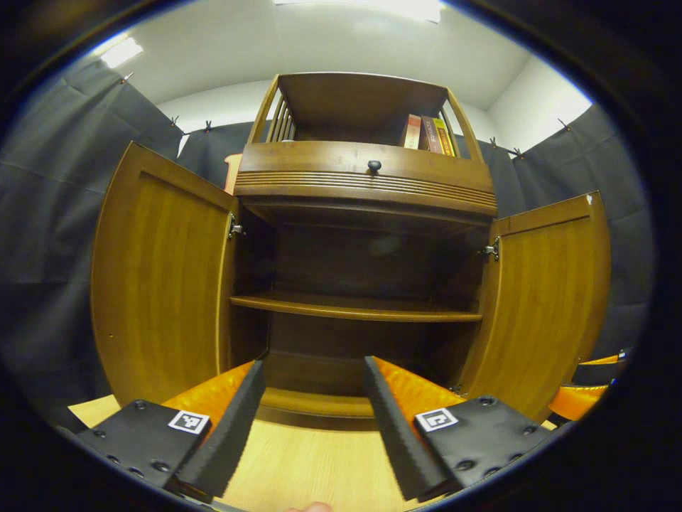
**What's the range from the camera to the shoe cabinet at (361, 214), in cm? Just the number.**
46

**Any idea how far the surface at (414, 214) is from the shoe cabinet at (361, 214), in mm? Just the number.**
108

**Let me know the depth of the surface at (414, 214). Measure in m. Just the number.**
0.42

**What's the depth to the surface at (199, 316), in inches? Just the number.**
13

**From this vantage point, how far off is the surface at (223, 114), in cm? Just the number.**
131

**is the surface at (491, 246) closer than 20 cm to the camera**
no

